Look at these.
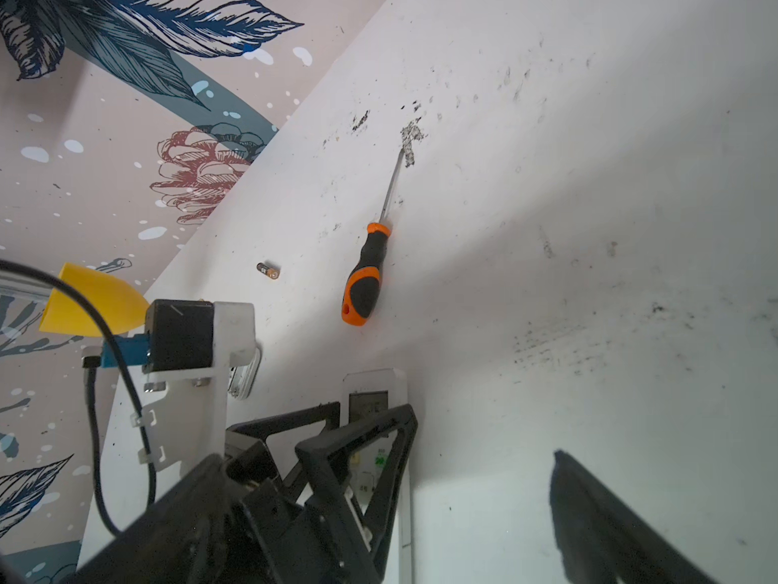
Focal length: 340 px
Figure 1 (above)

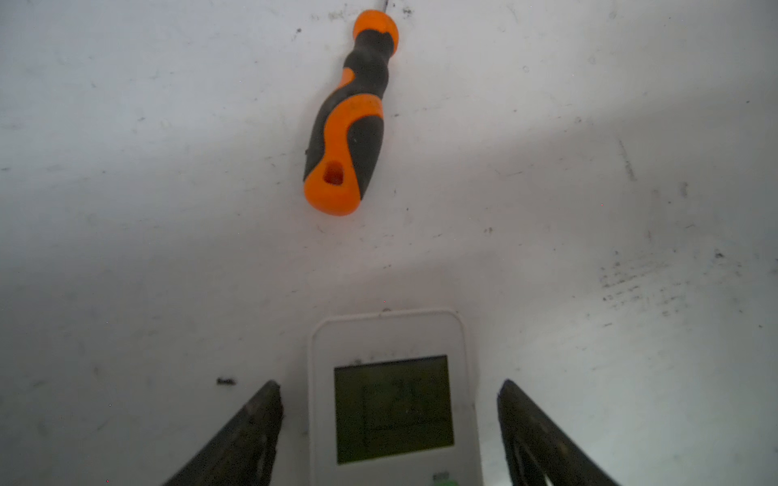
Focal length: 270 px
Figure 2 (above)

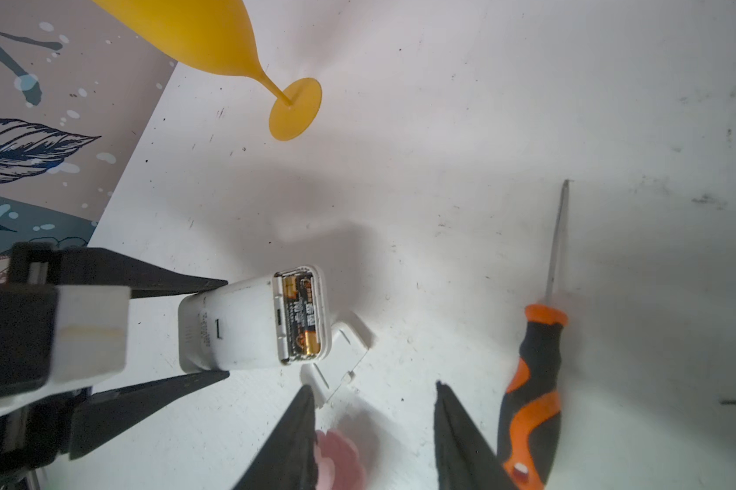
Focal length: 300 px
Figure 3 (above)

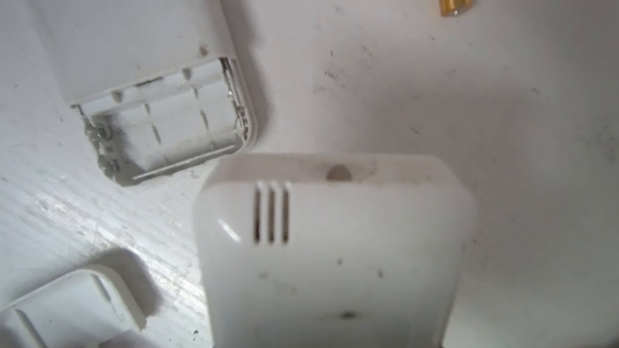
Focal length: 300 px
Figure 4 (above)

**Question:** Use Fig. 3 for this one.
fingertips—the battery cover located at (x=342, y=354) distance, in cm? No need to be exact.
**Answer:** Around 12 centimeters.

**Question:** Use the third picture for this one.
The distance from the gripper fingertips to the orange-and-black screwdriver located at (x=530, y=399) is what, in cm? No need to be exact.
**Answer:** Around 9 centimeters.

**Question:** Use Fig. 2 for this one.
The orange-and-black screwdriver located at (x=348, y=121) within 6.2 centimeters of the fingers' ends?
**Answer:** No.

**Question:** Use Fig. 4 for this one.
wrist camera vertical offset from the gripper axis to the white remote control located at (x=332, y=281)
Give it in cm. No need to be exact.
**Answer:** 4 centimeters up.

